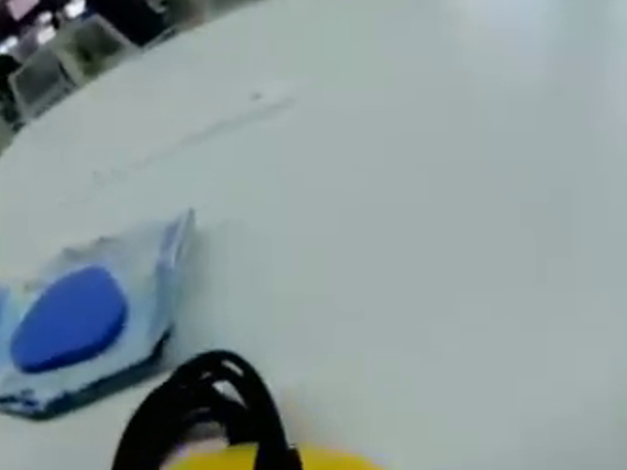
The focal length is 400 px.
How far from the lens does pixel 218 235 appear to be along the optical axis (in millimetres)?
249

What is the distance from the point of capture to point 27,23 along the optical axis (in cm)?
229.9

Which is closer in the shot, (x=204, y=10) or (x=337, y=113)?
(x=337, y=113)

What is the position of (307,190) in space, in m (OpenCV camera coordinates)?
(-0.003, -0.029, 0.252)

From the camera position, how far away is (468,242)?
18.8 cm

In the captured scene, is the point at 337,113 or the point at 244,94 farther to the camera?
the point at 244,94

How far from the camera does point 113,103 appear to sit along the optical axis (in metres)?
0.581

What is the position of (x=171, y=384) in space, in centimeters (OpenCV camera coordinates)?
(-6.2, 6.6, 15.8)

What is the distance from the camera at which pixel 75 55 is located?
2.291m

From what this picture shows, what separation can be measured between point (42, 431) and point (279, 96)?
1.117 feet

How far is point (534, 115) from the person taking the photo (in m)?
0.241

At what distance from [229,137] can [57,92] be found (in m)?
2.841

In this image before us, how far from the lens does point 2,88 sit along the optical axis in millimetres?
2067

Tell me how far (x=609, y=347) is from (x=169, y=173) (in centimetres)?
33.7

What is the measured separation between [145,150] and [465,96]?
31.2cm

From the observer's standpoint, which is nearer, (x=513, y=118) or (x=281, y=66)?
(x=513, y=118)

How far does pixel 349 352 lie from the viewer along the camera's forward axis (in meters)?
0.167

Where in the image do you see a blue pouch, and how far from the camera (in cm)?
(75, 319), 21.8 cm

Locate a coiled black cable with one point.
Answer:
(184, 416)

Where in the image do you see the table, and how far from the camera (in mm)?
(534, 210), 188 mm
